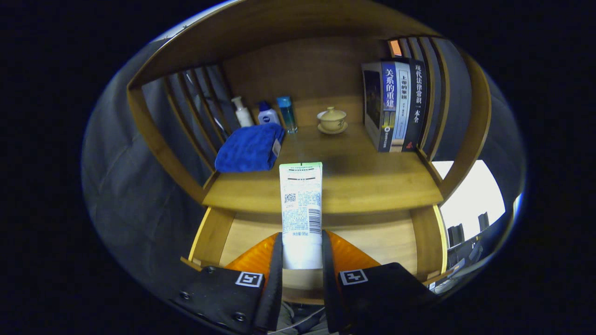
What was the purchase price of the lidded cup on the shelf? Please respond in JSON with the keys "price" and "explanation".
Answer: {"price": null, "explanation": "The purchase price of the lidded cup cannot be determined from the photo."}
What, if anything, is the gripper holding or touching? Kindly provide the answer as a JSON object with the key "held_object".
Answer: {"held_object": "white tube with printed text and a barcode"}
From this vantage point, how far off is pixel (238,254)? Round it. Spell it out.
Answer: thirty-five centimetres
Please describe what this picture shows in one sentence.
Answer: A fisheye view shows a gripper with a white tube between its fingers in front of a wooden shelf unit that holds a folded blue cloth, several bottles, a lidded cup and some books, with an open drawer below.
